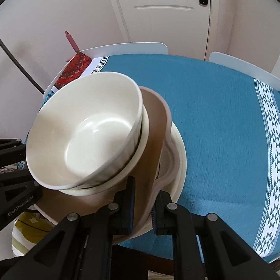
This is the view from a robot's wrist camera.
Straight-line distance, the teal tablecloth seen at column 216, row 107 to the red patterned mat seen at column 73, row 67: 0.352 m.
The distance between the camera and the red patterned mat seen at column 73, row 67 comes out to 0.289 m.
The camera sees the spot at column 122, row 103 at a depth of 0.141 m.
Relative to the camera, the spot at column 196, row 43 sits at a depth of 0.850 m.
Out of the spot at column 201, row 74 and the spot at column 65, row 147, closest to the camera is the spot at column 65, row 147.
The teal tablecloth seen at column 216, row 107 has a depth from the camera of 0.197 m.
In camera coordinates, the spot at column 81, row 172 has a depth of 0.136 m.
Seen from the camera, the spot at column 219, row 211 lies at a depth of 0.134 m.
